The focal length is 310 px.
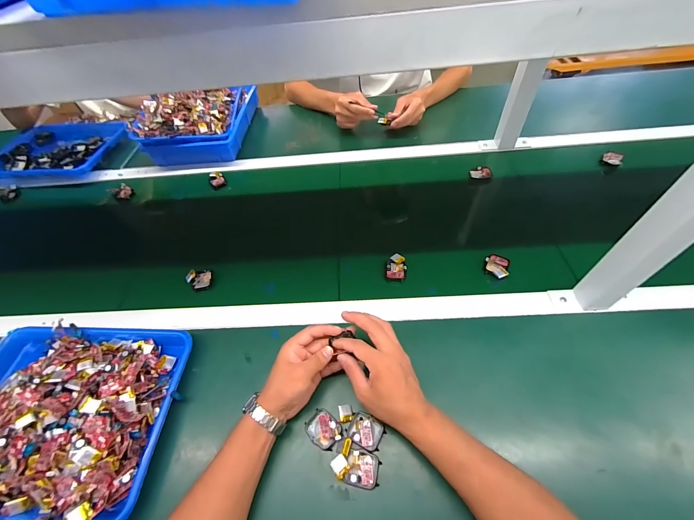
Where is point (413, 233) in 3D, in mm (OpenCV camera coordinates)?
(245, -97, 1130)

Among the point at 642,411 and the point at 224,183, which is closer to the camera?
the point at 642,411

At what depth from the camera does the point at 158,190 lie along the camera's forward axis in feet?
3.70

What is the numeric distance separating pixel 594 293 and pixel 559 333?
7.7 centimetres

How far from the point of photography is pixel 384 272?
0.56 m

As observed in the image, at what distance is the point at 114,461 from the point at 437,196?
1020mm

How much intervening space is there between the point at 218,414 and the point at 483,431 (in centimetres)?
36.3

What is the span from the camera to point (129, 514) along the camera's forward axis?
1.191 ft

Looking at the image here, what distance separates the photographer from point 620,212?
521 millimetres

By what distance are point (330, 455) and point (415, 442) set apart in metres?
0.12

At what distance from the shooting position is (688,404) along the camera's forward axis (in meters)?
0.39

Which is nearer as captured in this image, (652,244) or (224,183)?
(652,244)

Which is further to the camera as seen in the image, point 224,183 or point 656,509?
point 224,183

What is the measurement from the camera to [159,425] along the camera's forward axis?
1.352 feet

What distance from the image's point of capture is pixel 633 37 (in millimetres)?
226

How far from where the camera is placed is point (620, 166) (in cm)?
66.4

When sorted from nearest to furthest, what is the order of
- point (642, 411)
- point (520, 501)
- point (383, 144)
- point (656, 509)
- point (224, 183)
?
point (520, 501), point (656, 509), point (642, 411), point (224, 183), point (383, 144)

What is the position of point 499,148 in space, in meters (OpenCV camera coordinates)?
(0.364, -0.267, 0.732)

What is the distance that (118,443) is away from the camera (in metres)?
0.39

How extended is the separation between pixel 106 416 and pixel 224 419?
152 mm

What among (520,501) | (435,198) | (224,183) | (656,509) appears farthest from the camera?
(435,198)

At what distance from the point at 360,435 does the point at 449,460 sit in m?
0.11

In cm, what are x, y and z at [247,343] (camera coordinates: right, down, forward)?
(-15.9, 13.4, 49.2)
